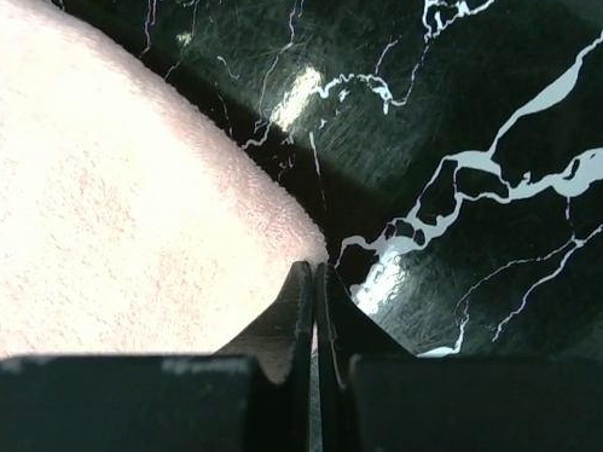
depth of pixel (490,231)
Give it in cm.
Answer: 17
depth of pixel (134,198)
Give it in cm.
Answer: 20
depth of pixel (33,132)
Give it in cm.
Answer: 21
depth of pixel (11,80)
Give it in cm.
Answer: 21
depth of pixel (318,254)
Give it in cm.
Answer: 16
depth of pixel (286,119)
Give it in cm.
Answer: 19
